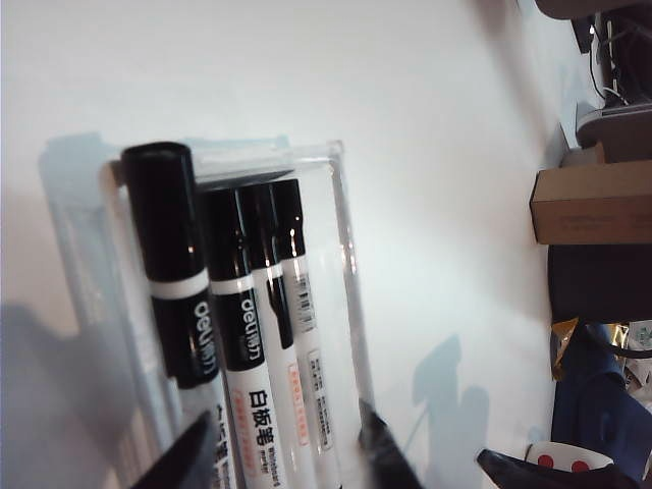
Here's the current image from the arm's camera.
Q1. Say whether the box at <343, 256> is less than 30 cm from the pincer tips.
A1. Yep.

Q2. Are my finger tips less than 10 cm off from the markers at <251, 336>?
A2. Yep.

